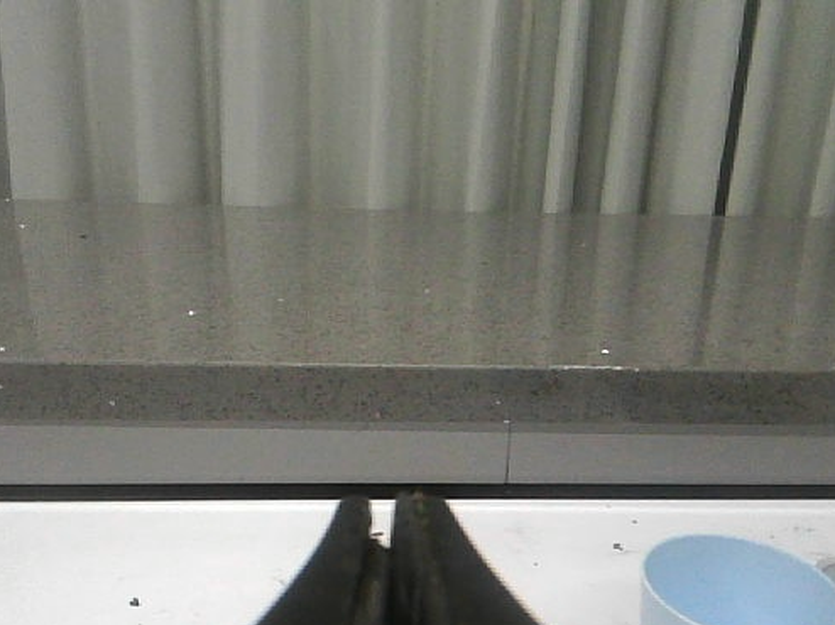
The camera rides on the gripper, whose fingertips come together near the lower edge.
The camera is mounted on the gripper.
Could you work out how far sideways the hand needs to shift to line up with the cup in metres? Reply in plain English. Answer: I'd say 0.153 meters to the right.
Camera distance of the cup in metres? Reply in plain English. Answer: Looks like 0.364 meters.
